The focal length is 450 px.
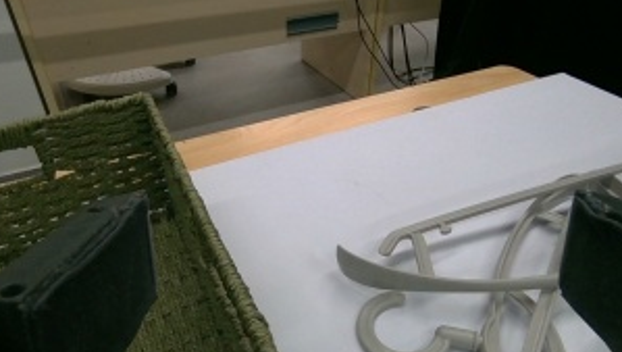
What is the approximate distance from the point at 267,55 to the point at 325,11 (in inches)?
28.46

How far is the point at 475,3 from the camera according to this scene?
1.400m

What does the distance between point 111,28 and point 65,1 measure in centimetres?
13.7

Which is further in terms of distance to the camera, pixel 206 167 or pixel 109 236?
pixel 206 167

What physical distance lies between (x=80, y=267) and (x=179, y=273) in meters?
0.290

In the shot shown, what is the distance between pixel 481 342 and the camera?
0.301 m

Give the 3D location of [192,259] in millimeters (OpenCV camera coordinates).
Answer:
(-87, 61, 332)

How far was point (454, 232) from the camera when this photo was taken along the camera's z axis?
40.0 centimetres

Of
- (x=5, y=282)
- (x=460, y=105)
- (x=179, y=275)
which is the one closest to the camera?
(x=5, y=282)

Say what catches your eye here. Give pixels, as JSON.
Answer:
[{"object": "hangers", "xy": [483, 278]}]

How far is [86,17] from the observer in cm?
128.6

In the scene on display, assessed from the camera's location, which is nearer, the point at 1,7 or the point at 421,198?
the point at 421,198

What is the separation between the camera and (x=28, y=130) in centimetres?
31.4

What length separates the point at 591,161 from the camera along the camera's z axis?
1.641ft

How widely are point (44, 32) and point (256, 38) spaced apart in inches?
26.08

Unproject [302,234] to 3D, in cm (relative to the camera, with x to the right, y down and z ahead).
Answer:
(-0.7, 5.1, 39.4)

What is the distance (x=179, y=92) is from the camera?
1986 mm

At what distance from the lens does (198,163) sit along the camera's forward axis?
50.4 centimetres
